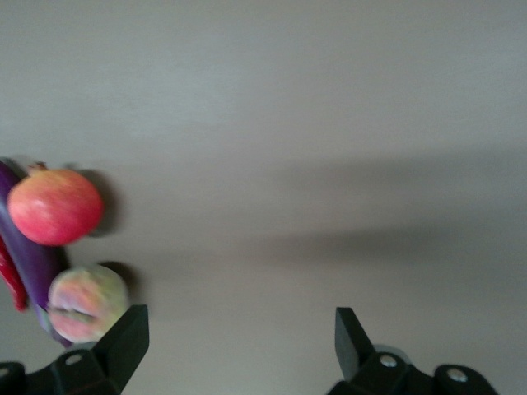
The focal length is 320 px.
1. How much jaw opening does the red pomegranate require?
3.0 inches
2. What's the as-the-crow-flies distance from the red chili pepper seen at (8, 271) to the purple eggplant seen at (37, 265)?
2.3 inches
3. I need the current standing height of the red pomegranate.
2.7 inches
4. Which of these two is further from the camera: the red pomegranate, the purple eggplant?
The purple eggplant
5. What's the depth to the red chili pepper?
14.8 inches
